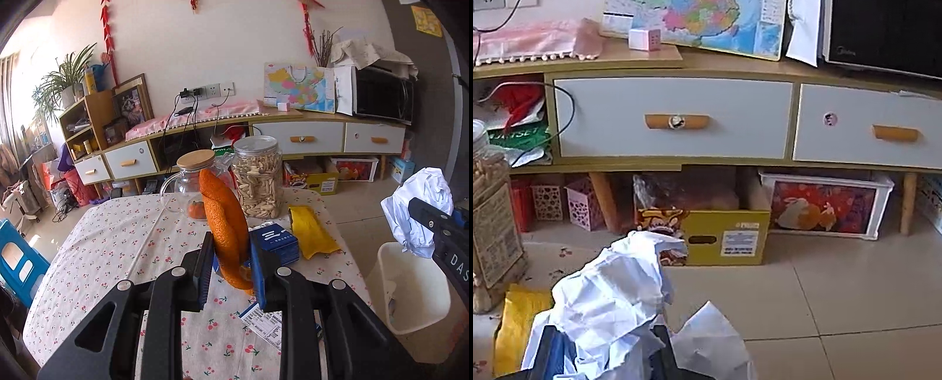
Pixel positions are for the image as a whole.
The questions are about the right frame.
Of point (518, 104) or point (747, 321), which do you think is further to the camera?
point (518, 104)

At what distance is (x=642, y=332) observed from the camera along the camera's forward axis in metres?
0.097

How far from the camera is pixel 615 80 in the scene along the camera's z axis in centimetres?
82.9

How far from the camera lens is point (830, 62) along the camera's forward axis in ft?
2.689

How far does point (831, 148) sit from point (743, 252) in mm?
300

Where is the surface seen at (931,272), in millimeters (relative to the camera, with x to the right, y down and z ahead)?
(565, 184, 993)

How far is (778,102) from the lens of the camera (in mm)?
890

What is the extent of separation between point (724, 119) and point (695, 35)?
9.31 inches

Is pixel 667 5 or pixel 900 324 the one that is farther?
pixel 667 5

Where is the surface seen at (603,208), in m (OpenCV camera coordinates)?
(-0.237, 0.042, 0.994)

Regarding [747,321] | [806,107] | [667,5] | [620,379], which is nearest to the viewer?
[620,379]

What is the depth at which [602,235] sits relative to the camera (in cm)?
102.3

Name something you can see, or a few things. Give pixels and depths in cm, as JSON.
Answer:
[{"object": "crumpled white paper wad", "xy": [615, 338], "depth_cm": 9.3}]

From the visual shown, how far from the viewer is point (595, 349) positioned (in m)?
0.090

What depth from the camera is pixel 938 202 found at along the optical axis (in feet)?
3.824

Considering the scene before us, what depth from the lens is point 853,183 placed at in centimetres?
103.2

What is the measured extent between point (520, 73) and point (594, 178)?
282mm

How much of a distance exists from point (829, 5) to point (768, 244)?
547 millimetres
